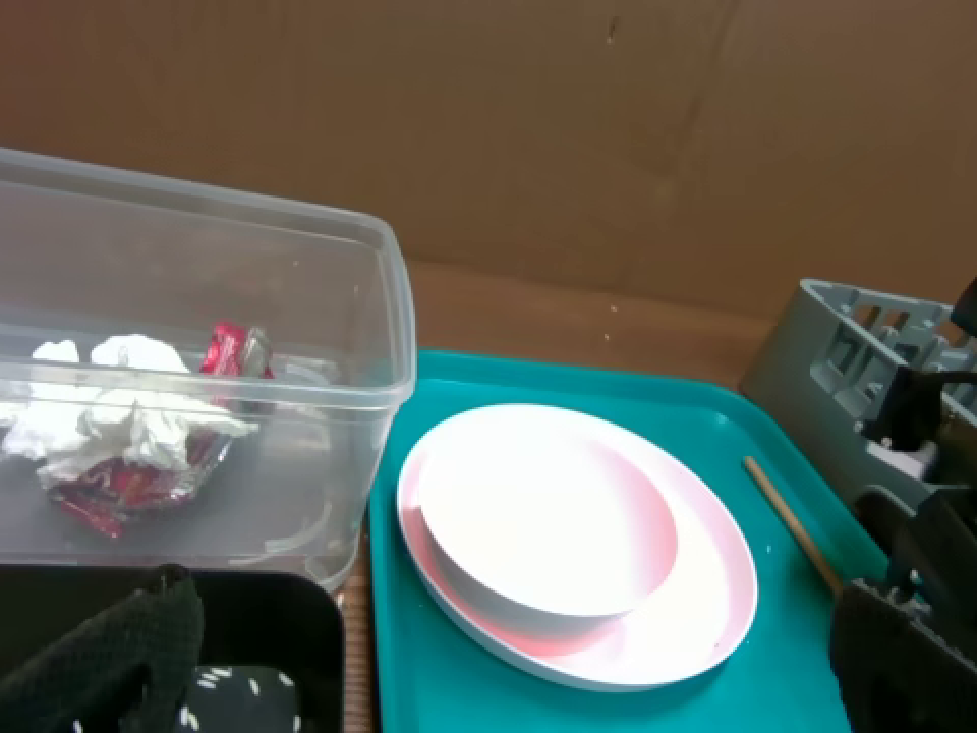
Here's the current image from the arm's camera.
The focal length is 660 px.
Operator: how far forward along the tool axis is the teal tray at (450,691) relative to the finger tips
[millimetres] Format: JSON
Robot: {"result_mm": 106}
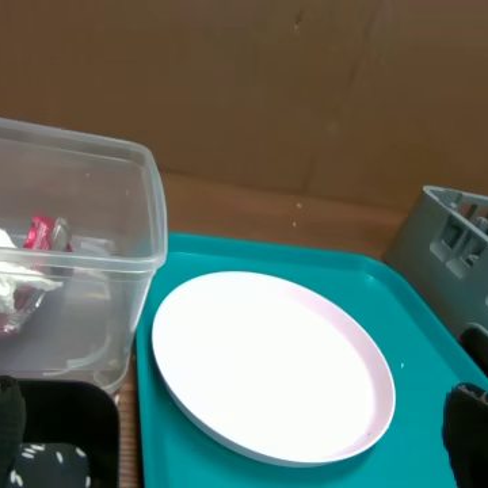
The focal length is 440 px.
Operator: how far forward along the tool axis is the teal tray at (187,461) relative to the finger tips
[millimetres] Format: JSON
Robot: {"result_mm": 105}
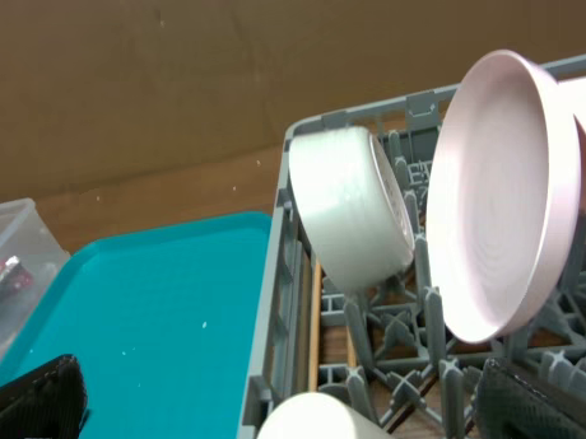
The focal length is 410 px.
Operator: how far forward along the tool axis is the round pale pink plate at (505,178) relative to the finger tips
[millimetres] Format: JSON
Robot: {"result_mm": 193}
